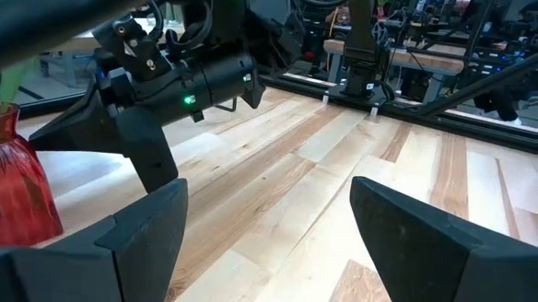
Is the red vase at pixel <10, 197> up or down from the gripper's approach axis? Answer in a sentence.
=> In the tool frame, pointing straight at the red vase at pixel <10, 197> requires the gripper to move down.
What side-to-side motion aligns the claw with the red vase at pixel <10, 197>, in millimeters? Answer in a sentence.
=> The horizontal offset in the image from the tool tip to the red vase at pixel <10, 197> is 192 mm to the left.
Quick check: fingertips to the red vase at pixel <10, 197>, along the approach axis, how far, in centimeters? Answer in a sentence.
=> The forward offset of the red vase at pixel <10, 197> from the gripper's fingertips along the approach axis is 10.2 cm.
